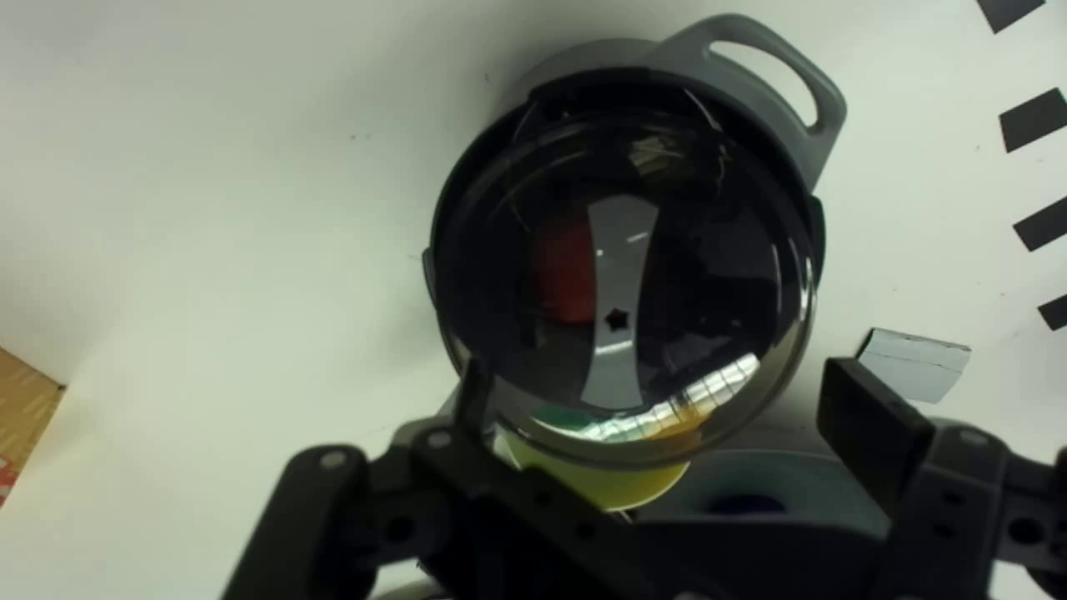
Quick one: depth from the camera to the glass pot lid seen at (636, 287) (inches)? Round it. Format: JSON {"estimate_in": 7}
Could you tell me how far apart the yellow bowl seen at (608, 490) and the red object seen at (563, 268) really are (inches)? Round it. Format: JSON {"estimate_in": 4}
